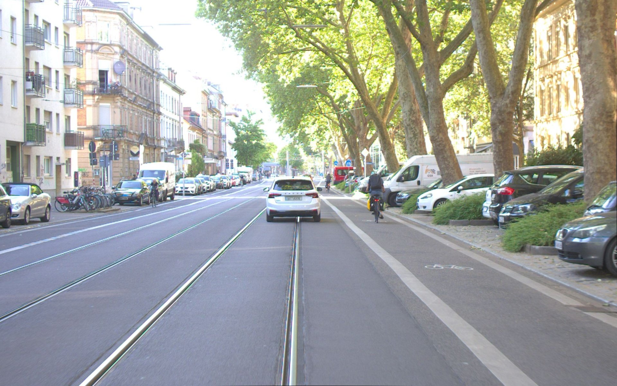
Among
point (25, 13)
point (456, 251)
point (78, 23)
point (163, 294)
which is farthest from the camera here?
point (78, 23)

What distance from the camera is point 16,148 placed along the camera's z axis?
56502 millimetres

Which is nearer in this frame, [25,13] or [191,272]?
[191,272]

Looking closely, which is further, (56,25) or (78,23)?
(78,23)

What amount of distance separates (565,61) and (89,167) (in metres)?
32.6

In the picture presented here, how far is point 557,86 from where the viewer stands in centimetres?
7504

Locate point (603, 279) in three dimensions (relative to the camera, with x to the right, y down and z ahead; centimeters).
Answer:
(433, 131, 1603)

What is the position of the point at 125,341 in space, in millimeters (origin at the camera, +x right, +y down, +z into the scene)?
(-1605, 1344, 9757)

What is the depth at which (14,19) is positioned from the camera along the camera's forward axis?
56409 millimetres

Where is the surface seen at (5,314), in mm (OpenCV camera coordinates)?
(-3217, 1325, 11767)

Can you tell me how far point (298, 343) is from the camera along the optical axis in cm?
989

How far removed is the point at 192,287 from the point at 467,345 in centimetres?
560

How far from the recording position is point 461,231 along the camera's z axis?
28.6 meters

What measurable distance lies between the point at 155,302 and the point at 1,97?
143 feet

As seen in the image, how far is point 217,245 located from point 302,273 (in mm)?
5899

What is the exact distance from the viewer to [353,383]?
7.99 m

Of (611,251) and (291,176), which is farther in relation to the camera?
(291,176)

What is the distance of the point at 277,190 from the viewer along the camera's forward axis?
3396 cm

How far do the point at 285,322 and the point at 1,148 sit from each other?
4516cm

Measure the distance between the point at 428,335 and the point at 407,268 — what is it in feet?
23.5

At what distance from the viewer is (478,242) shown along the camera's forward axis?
25.0 metres

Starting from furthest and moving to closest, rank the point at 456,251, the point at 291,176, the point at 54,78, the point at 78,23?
the point at 78,23
the point at 54,78
the point at 291,176
the point at 456,251

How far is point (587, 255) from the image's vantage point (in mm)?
16285
